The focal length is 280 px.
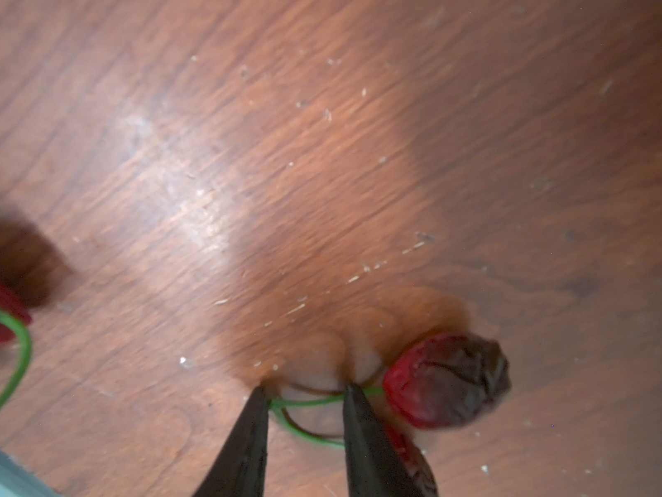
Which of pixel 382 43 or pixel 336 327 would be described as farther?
pixel 336 327

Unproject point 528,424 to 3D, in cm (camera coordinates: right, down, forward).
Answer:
(7.3, 6.1, 11.2)

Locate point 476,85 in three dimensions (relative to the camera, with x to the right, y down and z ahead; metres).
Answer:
(0.034, -0.036, 0.068)

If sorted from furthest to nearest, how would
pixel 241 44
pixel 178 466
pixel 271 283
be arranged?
pixel 178 466 → pixel 271 283 → pixel 241 44

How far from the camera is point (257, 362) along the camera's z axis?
0.091 m

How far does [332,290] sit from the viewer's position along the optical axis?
84 millimetres

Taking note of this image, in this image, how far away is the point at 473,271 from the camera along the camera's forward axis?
3.38 inches

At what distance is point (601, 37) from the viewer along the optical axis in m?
0.067

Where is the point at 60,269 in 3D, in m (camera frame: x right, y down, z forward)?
(-0.079, 0.006, 0.074)

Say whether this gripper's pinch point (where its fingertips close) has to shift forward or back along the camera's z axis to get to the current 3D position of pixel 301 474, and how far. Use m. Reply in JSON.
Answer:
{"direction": "forward", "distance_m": 0.019}

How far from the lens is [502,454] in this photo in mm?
117

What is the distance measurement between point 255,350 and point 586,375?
113mm

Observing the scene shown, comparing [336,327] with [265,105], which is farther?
[336,327]

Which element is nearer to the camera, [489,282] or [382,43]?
[382,43]

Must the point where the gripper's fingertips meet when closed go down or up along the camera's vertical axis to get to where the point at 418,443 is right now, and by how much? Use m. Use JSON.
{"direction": "down", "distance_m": 0.021}

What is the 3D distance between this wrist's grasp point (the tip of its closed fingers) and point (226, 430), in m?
0.034

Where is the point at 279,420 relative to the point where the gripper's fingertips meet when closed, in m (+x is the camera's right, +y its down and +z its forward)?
(-0.010, 0.010, 0.007)

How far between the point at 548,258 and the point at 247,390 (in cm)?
10.2

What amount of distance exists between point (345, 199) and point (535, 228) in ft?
0.177

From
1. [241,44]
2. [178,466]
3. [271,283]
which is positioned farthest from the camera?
[178,466]

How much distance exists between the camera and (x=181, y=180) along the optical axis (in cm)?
6.9

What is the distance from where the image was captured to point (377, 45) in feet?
0.206

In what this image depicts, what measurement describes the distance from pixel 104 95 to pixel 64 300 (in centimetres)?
5.8

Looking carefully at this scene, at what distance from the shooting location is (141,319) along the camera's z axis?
0.270 ft

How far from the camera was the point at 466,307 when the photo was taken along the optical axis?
90 mm

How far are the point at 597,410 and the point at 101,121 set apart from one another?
180 mm

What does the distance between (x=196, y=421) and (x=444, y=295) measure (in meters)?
0.095
